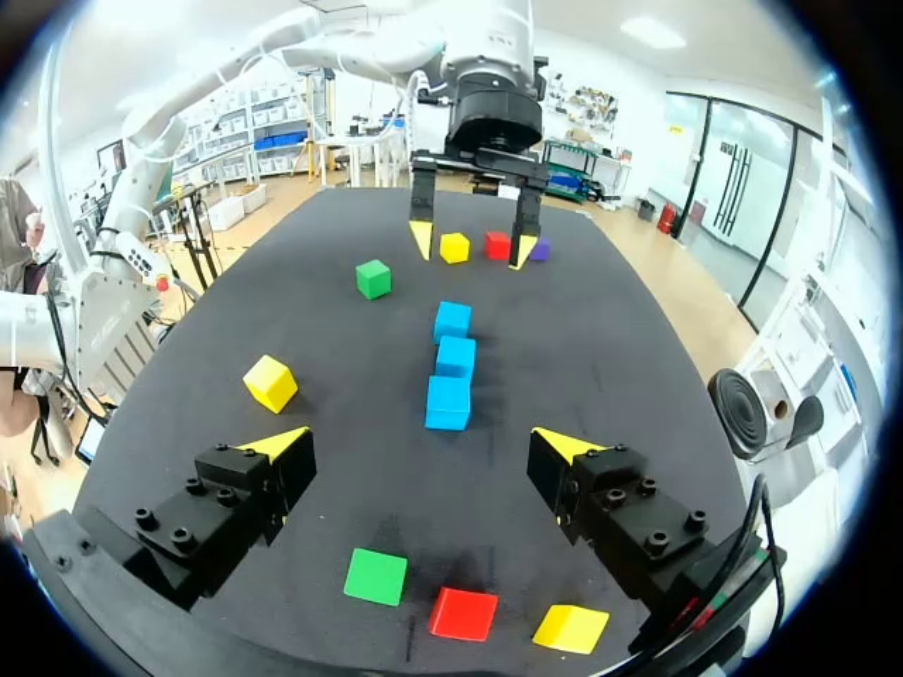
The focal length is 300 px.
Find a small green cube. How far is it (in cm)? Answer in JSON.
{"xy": [374, 275], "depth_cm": 31.9}
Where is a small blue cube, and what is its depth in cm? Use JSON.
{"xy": [456, 358], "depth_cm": 23.8}
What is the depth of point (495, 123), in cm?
18.2
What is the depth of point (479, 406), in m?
0.24
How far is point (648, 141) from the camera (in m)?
3.10
